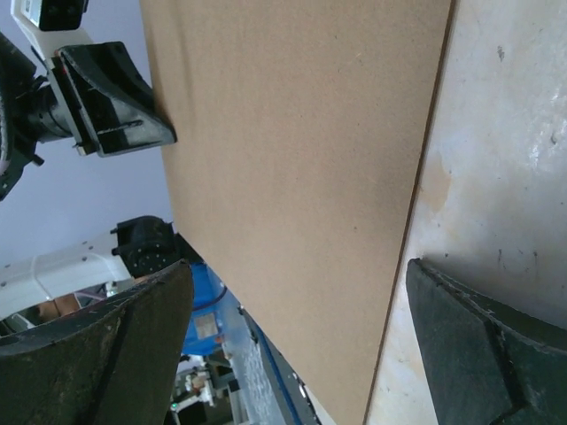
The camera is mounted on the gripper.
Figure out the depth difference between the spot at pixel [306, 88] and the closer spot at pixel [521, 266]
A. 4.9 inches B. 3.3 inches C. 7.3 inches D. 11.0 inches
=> B
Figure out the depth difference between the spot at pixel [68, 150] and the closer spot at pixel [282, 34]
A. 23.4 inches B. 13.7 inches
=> A
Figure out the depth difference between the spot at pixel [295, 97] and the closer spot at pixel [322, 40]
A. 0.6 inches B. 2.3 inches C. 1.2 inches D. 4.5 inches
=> C
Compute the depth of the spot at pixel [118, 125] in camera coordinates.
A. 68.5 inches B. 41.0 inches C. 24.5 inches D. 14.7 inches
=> D
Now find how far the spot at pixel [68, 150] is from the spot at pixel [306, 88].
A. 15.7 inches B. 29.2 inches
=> B
